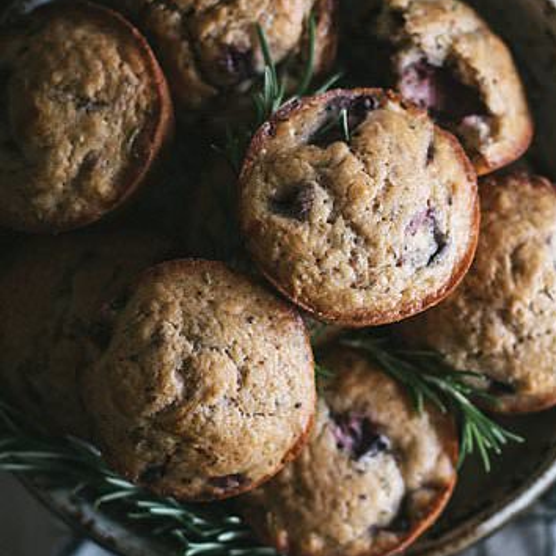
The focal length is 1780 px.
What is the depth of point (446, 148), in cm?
51.6
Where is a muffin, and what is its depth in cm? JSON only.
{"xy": [201, 382], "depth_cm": 50.3}
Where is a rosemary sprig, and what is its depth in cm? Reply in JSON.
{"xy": [442, 393], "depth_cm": 55.8}
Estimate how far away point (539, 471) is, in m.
0.55
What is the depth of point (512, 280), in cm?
54.0
